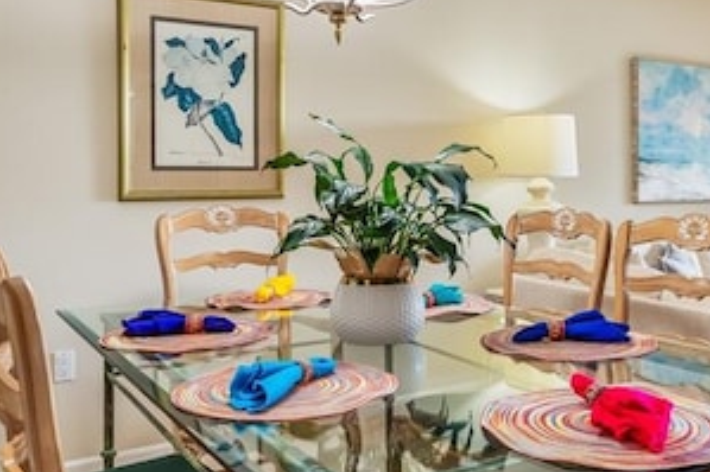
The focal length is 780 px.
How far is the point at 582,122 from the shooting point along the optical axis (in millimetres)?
4149

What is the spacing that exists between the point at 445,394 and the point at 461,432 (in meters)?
0.20

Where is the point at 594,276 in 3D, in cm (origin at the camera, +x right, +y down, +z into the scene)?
(68, 11, 213)

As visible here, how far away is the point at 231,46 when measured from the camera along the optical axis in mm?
3209

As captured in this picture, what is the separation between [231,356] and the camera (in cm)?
166

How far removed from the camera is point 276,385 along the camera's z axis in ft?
4.15

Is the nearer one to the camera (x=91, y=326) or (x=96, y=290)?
(x=91, y=326)

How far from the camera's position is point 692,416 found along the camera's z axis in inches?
45.6

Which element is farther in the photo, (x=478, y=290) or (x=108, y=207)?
(x=478, y=290)

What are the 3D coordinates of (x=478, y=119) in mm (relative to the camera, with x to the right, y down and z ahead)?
(624, -584, 3803)

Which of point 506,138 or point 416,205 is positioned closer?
point 416,205

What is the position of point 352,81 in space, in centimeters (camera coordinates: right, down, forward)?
(0, -70, 347)

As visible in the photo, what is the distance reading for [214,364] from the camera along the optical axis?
1604 millimetres

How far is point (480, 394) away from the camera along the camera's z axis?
1353mm

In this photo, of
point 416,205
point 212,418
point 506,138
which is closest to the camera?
point 212,418

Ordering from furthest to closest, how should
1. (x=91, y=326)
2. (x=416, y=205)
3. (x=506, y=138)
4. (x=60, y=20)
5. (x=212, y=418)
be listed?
(x=506, y=138) > (x=60, y=20) > (x=91, y=326) > (x=416, y=205) > (x=212, y=418)

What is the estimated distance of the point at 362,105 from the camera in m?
3.50

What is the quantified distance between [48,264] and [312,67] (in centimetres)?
130

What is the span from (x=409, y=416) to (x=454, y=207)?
0.52 m

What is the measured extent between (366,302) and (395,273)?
9 centimetres

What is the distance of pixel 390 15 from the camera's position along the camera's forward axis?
3516mm

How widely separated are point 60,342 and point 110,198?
556 mm

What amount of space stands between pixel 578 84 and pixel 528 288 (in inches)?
63.6
